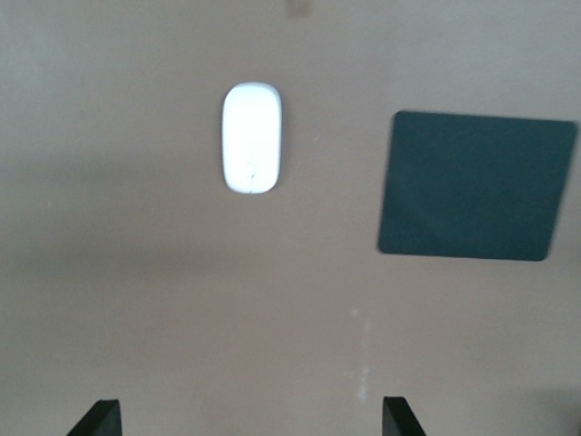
### Give a pixel on the mouse, and its distance along the optical axis in mm.
252,137, 472 mm

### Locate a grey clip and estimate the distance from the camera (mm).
This photo doesn't show any grey clip.

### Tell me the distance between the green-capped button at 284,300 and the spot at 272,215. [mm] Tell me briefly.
I don't see a green-capped button.

